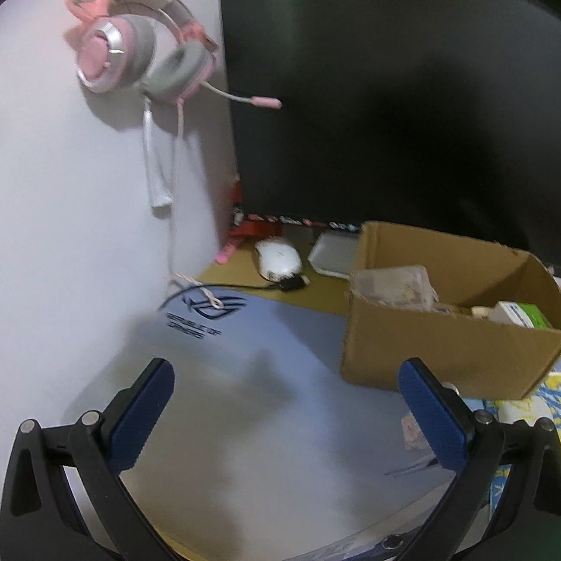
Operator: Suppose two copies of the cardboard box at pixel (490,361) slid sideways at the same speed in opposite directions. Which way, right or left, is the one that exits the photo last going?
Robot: left
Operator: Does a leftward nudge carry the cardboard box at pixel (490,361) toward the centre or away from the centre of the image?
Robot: toward the centre
